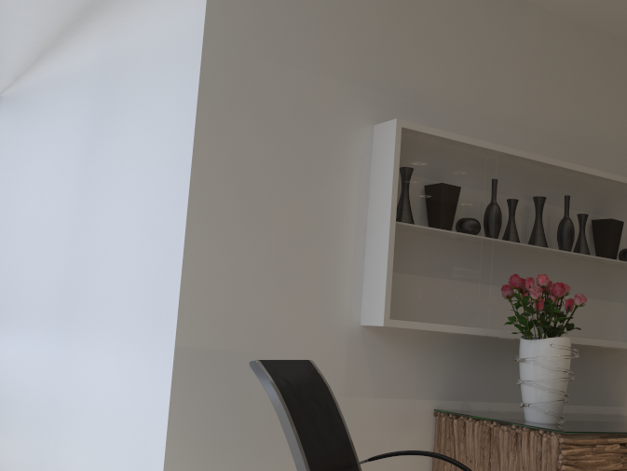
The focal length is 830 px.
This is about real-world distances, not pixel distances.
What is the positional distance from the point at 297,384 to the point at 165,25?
184 cm

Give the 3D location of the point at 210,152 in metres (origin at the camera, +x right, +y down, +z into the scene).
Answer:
(-0.42, -0.34, 3.37)

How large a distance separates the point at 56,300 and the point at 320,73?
214 cm

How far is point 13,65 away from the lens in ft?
20.2

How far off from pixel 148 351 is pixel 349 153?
4.10 feet

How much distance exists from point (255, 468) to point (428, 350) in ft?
3.40

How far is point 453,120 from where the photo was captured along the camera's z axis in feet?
13.5

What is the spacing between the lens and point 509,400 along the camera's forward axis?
4189 millimetres

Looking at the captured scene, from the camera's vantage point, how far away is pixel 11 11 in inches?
200

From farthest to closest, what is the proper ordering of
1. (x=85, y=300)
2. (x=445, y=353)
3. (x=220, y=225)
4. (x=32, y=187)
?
(x=32, y=187), (x=85, y=300), (x=445, y=353), (x=220, y=225)

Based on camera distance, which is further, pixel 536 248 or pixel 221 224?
pixel 536 248

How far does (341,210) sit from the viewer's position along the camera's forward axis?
12.2ft

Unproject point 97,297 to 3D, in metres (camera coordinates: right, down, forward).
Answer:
(-1.08, 0.31, 4.11)

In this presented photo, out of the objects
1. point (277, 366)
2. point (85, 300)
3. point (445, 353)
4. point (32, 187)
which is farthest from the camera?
point (32, 187)

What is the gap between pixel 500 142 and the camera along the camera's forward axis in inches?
168

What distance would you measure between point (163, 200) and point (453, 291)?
1375 millimetres

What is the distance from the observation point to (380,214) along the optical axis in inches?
146

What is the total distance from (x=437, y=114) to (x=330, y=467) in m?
1.94

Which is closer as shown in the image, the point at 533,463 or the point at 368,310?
the point at 533,463

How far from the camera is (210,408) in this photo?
3295 millimetres

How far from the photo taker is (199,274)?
10.9 feet

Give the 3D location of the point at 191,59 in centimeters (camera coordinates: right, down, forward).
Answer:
(-51, -74, 346)

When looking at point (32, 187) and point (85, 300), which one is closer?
point (85, 300)
